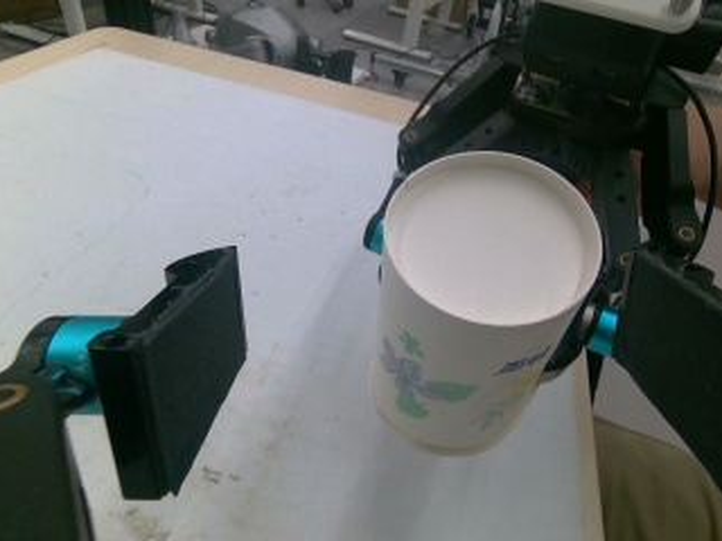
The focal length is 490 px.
Q: What's the distance to the surface at 235,463 from the camera position?
Options: 37.9 centimetres | 12.5 centimetres | 21.8 centimetres
A: 21.8 centimetres
Q: Compare the depth of the surface at 364,98 and the surface at 531,91. Which is farther?
Options: the surface at 364,98 | the surface at 531,91
A: the surface at 364,98
Q: The surface at 664,174 is less than 8 centimetres from camera, true?
Options: Yes | No
A: No
Q: Say whether the surface at 574,255 is located less than 8 centimetres from the camera that shot this.
Options: Yes | No
A: No
Q: how far apart the surface at 664,174 and the surface at 235,463
Options: 42.2 centimetres | 20.8 centimetres
A: 20.8 centimetres
Q: In terms of depth, which comes first from the camera: the surface at 418,136 or the surface at 594,23?
Options: the surface at 418,136 | the surface at 594,23
A: the surface at 594,23
Q: Could you work out the distance between the surface at 574,255 and the surface at 531,91?
Options: 4.3 centimetres | 9.3 centimetres | 2.0 centimetres
A: 9.3 centimetres
Q: What distance separates the surface at 594,23 from the surface at 364,98?
Options: 18.7 centimetres | 43.9 centimetres | 28.6 centimetres
A: 43.9 centimetres
